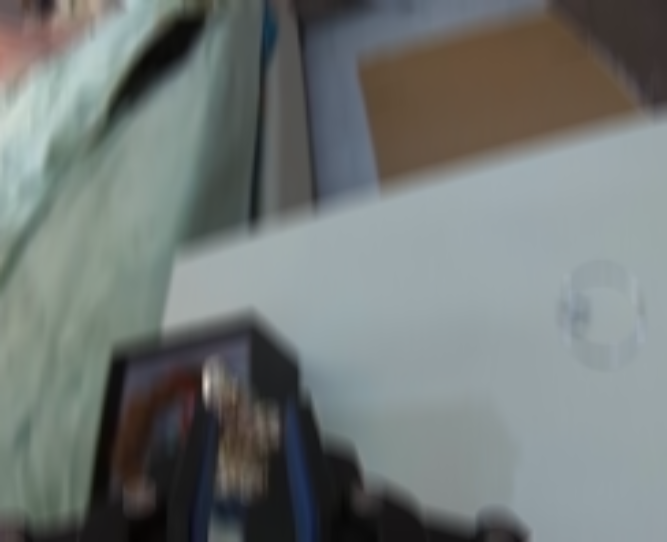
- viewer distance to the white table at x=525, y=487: 17.5 cm
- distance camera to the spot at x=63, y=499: 26.4 cm
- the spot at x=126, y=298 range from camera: 36.5 cm
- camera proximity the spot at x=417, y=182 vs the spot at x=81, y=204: The spot at x=417, y=182
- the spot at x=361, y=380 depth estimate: 24.0 cm
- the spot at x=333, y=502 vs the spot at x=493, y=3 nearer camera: The spot at x=333, y=502
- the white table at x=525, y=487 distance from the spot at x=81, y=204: 58.6 cm
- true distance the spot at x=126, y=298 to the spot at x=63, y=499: 19.1 cm
